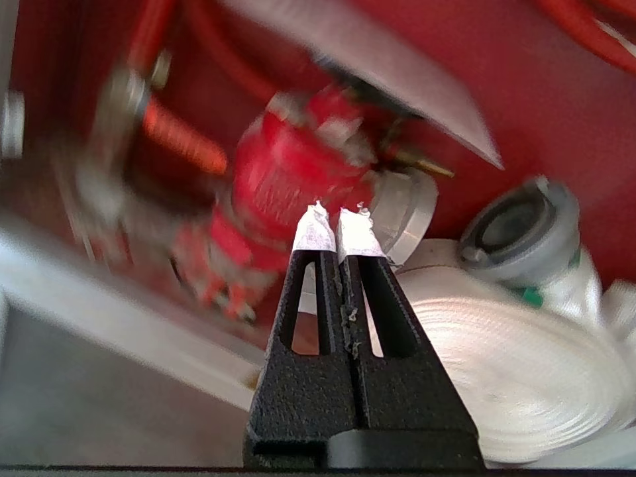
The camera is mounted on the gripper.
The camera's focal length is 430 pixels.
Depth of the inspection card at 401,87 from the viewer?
Roughly 9.7 inches

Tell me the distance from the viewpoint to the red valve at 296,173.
Roughly 12.2 inches

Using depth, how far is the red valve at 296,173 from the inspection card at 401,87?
Roughly 3.8 inches

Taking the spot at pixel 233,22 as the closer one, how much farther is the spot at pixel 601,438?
Roughly 3.0 inches

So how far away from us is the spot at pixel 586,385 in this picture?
Roughly 15.7 inches

